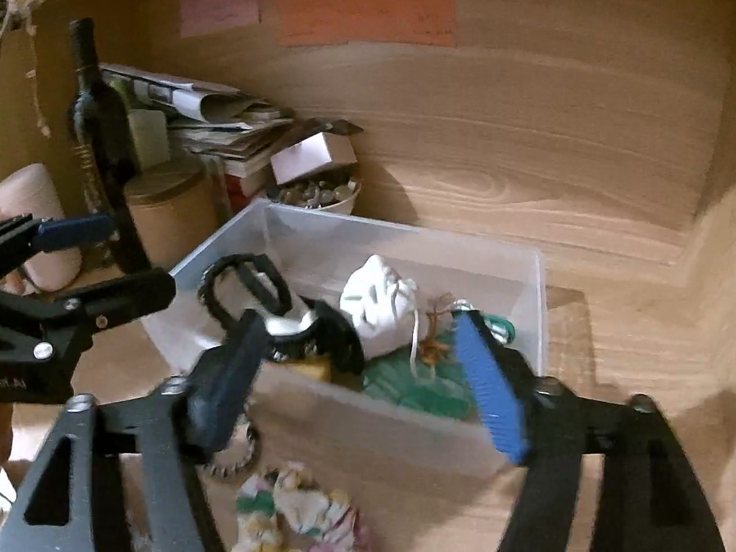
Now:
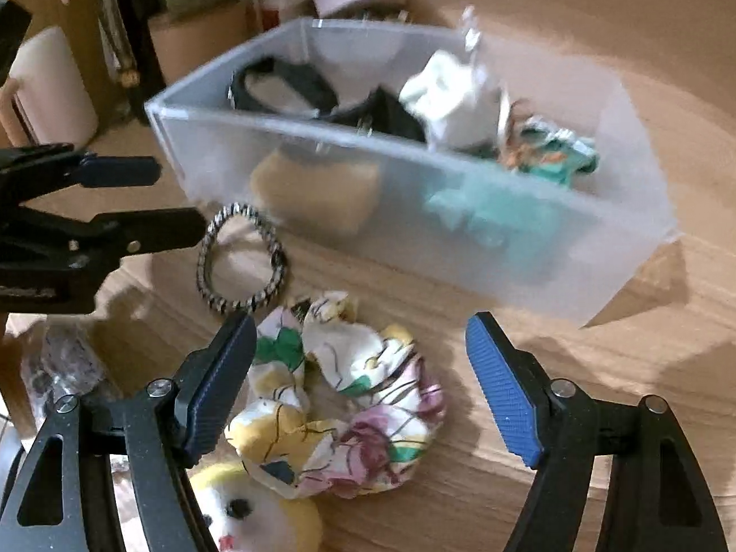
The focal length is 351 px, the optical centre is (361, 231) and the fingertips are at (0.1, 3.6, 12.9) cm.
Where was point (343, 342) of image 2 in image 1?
[302, 503]
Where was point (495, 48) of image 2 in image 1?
[428, 240]
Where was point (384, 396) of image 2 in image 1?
[331, 537]
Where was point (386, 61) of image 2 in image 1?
[333, 250]
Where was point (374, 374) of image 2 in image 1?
[323, 524]
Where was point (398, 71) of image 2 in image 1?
[344, 260]
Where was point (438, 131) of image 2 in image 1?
[370, 337]
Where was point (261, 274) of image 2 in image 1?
[239, 445]
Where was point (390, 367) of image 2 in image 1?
[334, 519]
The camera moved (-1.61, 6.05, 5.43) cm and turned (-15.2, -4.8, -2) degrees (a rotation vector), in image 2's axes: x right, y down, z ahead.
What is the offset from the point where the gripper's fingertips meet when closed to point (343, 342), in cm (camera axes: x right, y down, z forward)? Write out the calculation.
In image 1: (302, 503)
Lens distortion: too large to triangulate
Depth by eye: about 12.5 cm
Right of the camera: about -0.7 cm
Down from the camera: about 4.1 cm
Offset = (right, down, depth) - fingertips = (-0.7, 4.1, 12.5) - (0.1, 3.6, 12.9) = (-0.8, 0.5, -0.4) cm
If I closed now, would that point be between the fingertips? yes
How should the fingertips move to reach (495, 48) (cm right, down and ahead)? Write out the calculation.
In image 1: (428, 240)
Lens distortion: too large to triangulate
Depth by eye: about 20.1 cm
Right of the camera: about 9.1 cm
Down from the camera: about -12.4 cm
Offset = (right, down, depth) - fingertips = (9.1, -12.4, 20.1) - (0.1, 3.6, 12.9) = (9.0, -16.0, 7.2) cm
If I closed now, would that point be between the fingertips? no
